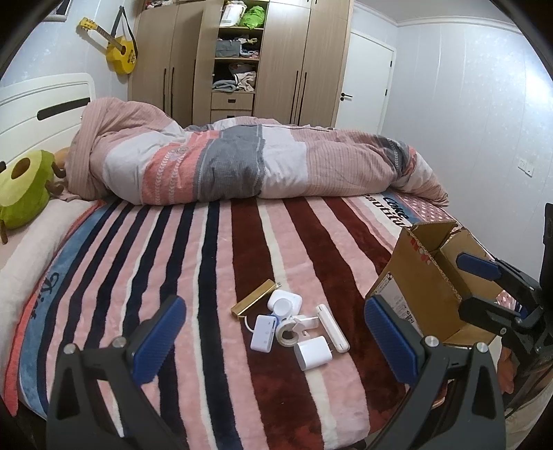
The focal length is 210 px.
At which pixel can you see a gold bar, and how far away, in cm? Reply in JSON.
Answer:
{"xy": [256, 298], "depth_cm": 33.0}

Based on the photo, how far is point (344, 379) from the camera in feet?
0.788

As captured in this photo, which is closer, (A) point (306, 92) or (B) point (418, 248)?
(B) point (418, 248)

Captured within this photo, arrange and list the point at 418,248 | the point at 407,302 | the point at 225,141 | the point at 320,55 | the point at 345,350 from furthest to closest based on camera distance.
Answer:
1. the point at 320,55
2. the point at 225,141
3. the point at 345,350
4. the point at 407,302
5. the point at 418,248

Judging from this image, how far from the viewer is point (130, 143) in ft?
1.624

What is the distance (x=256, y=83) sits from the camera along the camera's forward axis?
162.1 centimetres

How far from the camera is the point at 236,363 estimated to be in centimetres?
25.2

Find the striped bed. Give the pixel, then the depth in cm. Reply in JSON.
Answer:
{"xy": [214, 249], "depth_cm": 42.8}

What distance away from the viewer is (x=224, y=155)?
55.1 centimetres

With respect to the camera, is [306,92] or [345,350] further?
[306,92]

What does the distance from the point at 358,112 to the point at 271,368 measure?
3042 mm

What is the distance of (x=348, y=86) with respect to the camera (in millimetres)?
2129

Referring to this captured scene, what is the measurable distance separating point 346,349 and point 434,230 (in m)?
0.222

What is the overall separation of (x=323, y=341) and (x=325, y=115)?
220.4cm

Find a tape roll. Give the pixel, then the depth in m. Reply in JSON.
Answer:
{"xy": [287, 333], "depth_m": 0.285}

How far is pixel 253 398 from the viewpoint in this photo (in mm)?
214

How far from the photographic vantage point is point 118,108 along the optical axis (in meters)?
0.545

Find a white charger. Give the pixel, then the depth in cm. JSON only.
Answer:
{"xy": [313, 352], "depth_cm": 25.5}

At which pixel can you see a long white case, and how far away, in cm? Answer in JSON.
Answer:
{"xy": [332, 327], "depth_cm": 28.2}

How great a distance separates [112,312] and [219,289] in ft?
0.681

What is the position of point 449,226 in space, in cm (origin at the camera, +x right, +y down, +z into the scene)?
(29.4, -1.3, 26.9)

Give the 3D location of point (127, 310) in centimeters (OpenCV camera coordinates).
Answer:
(-25.4, 13.0, 27.9)
